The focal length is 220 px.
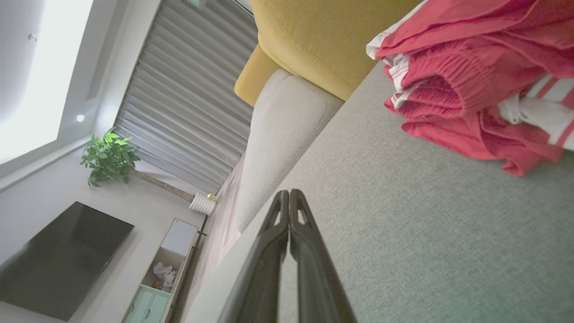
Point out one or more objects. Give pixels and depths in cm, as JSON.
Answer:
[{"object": "TV", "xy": [58, 260], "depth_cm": 207.9}, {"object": "low cabinet", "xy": [166, 269], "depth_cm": 256.0}, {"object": "plant", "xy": [108, 157], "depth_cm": 307.5}, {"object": "garment", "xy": [475, 85], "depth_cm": 11.6}]

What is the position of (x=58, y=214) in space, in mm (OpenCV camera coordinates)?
(-2667, 407, 2456)

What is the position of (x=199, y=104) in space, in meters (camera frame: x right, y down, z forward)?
(-1.480, -1.255, 3.702)

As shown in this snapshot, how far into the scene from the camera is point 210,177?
14.307 feet

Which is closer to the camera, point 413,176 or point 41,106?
point 413,176

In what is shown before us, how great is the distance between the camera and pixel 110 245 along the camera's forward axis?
8.181 feet

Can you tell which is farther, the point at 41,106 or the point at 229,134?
the point at 229,134

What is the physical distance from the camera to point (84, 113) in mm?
3275

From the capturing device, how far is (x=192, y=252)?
299.2 cm

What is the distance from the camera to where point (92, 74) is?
3001mm

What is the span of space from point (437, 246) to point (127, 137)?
186.61 inches

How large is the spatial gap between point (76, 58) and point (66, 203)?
5.931 ft

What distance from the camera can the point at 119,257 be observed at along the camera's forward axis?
2.523m

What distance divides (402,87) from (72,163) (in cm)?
429.2

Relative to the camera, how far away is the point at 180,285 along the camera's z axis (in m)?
2.529

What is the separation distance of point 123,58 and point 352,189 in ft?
14.280

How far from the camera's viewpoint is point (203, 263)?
2.457 m

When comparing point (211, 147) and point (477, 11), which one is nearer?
point (477, 11)
